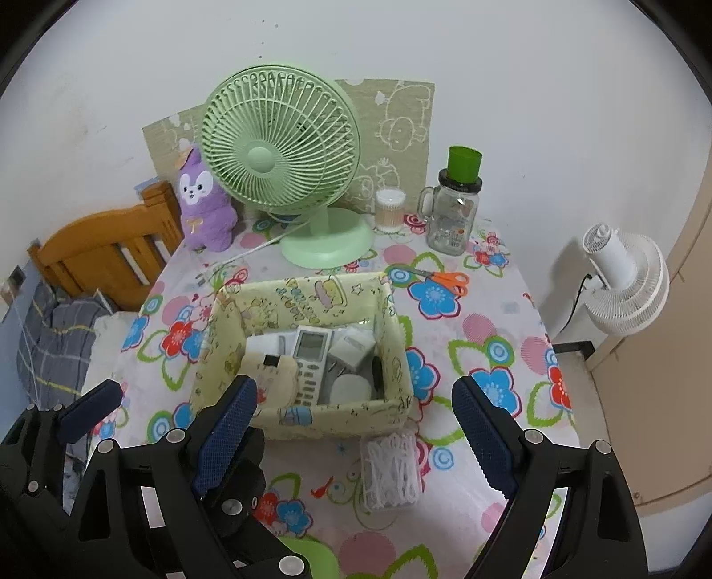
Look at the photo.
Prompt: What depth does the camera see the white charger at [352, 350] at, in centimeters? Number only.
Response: 31.1

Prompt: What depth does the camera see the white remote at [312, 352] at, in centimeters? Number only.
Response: 31.6

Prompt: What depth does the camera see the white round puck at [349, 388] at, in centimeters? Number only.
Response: 28.8

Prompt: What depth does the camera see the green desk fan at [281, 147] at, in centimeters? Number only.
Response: 25.5

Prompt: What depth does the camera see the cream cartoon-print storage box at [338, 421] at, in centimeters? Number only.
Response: 21.0

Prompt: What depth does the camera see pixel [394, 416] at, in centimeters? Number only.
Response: 21.9

